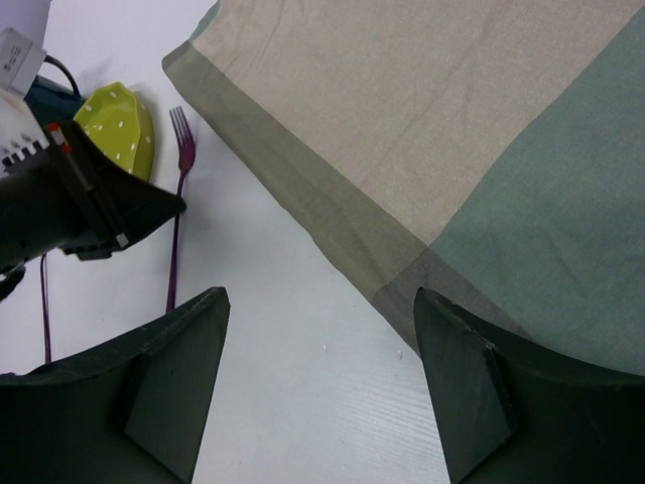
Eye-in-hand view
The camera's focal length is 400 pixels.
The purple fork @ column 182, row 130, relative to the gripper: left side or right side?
left
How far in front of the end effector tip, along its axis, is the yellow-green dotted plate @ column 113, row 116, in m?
approx. 0.334 m
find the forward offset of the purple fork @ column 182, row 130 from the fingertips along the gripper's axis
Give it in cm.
approx. 25.7 cm
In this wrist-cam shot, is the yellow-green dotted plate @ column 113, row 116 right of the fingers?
no
